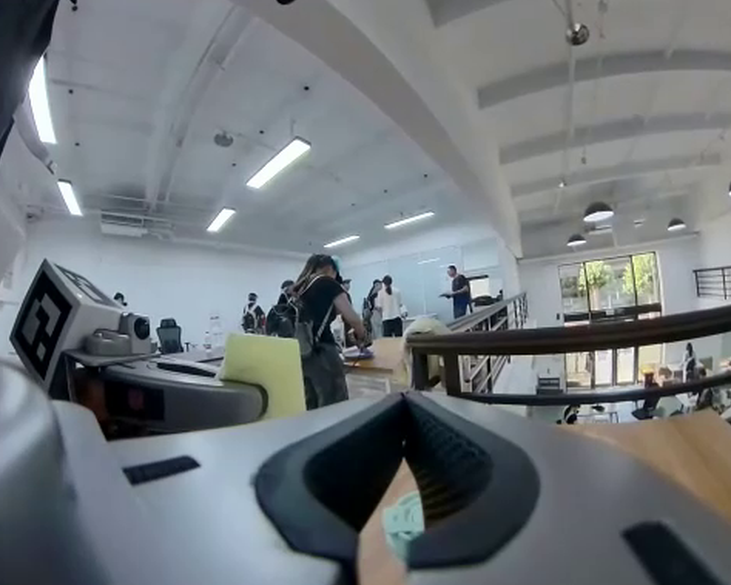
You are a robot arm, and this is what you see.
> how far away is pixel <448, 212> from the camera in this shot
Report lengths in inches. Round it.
199
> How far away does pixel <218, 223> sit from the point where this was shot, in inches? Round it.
166
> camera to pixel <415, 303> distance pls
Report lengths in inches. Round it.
221
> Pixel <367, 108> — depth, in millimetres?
2611
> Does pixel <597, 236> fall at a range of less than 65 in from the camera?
No.
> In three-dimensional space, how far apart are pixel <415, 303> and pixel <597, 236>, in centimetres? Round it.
493
